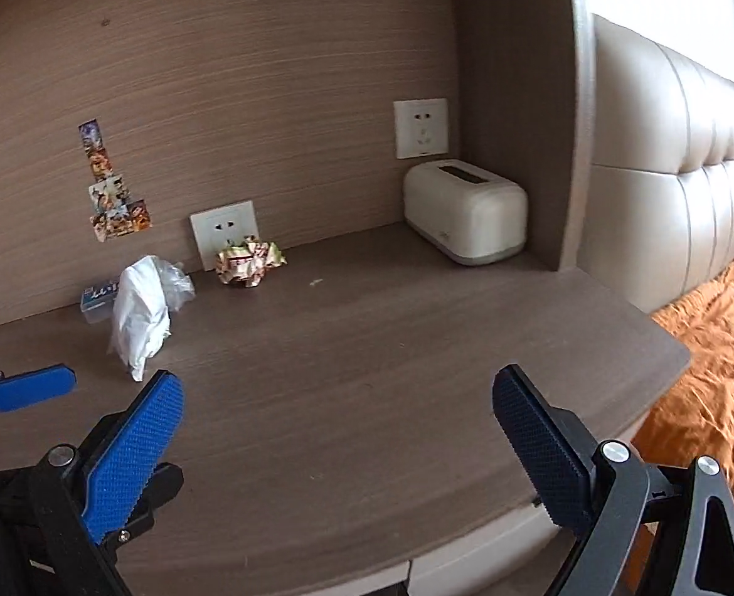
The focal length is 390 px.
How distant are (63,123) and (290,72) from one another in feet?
0.988

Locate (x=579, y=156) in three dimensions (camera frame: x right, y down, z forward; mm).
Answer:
(239, -150, 359)

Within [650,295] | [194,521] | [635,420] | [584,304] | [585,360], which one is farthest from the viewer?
[650,295]

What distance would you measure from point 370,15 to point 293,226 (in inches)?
12.31

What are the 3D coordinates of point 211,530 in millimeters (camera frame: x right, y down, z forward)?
(-98, 157, 207)

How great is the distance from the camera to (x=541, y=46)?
0.331 metres

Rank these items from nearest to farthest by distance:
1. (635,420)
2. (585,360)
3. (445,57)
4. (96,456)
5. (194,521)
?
(96,456) → (194,521) → (635,420) → (585,360) → (445,57)

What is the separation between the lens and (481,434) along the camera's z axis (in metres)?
0.267

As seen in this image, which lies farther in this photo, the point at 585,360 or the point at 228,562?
the point at 585,360

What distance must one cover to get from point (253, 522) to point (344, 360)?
0.168 m

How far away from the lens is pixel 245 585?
177 millimetres

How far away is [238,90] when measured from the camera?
402 mm

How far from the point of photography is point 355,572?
7.37 inches

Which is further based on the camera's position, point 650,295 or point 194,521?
point 650,295

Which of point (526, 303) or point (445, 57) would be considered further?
point (445, 57)

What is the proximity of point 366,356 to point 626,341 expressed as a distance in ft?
0.869

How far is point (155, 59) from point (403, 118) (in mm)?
340

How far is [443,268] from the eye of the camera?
1.521ft

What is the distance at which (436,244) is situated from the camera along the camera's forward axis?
498 mm

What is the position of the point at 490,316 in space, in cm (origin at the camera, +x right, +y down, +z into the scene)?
(12.7, 2.0, 38.1)

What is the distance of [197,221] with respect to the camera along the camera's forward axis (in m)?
0.459

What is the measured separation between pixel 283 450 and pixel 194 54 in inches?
17.13

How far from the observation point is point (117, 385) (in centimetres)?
31.8
